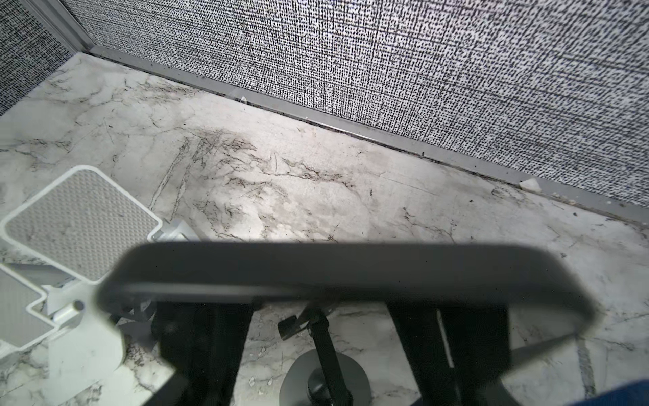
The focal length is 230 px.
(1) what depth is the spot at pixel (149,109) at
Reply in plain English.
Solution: The camera is separated from the spot at pixel (149,109) by 35.7 centimeters.
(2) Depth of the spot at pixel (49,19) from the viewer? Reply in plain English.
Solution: From the look of it, the spot at pixel (49,19) is 42.4 centimeters from the camera.
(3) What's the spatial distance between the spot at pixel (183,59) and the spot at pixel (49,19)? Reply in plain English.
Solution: Measured in 3D, the distance from the spot at pixel (183,59) to the spot at pixel (49,19) is 27.8 centimeters.
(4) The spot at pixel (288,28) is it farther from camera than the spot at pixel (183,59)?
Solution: no
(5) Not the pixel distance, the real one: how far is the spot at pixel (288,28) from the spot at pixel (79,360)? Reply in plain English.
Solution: Going straight from the spot at pixel (288,28) to the spot at pixel (79,360) covers 39.6 centimeters.
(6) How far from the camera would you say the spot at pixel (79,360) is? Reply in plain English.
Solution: The camera depth at the spot at pixel (79,360) is 21.4 centimeters.
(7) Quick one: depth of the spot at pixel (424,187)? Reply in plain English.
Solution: The camera sees the spot at pixel (424,187) at a depth of 27.2 centimeters.
